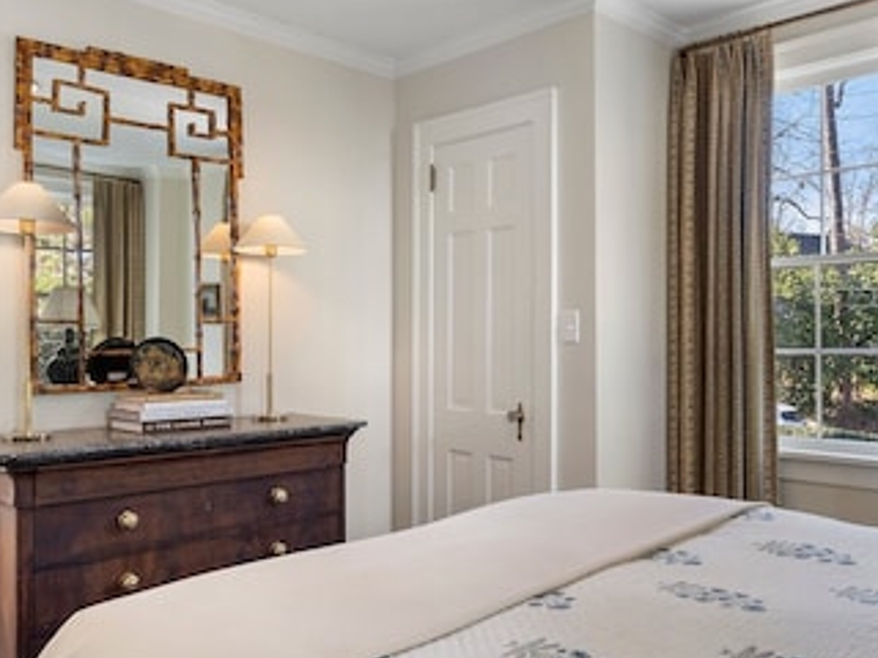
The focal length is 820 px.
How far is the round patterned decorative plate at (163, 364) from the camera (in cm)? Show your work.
Edges: (131, 365), (189, 365)
Real size ≈ 21.8 cm
Size in the image = 189 - 131 = 58 px
Distance = focal length × real size / size in the image = 820 × 21.8 / 58 = 308.2 cm
